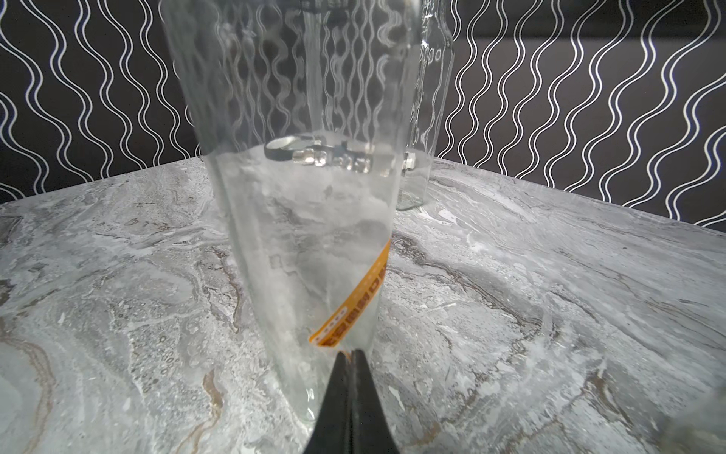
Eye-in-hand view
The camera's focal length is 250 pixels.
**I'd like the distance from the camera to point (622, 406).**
About 16.7 centimetres from the camera.

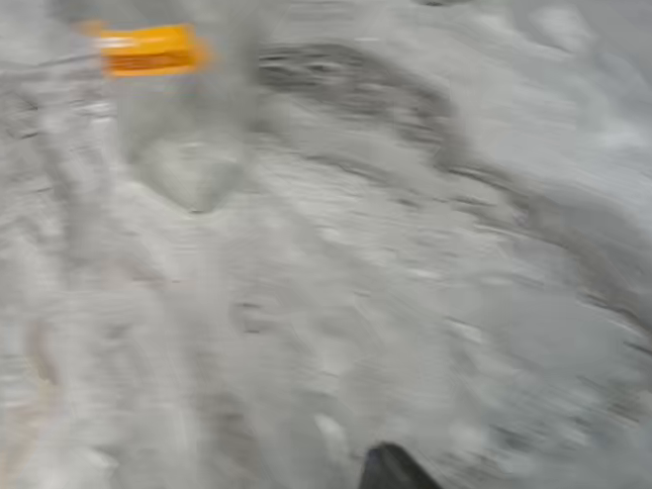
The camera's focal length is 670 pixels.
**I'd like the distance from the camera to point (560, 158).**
About 36.2 centimetres from the camera.

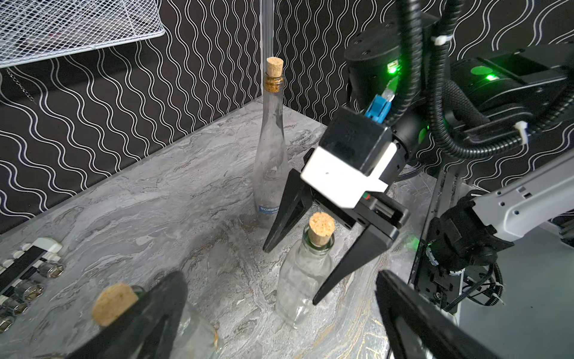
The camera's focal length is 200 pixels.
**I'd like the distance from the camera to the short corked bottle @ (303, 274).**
About 21.5 centimetres from the camera.

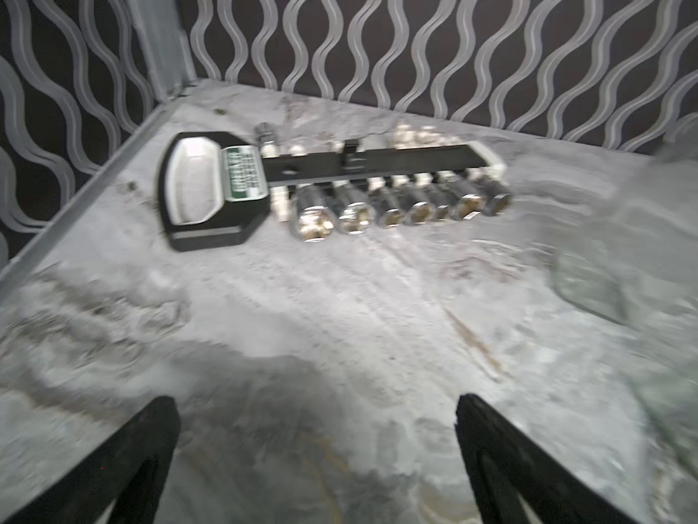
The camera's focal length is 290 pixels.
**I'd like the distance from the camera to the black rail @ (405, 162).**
About 28.4 centimetres from the camera.

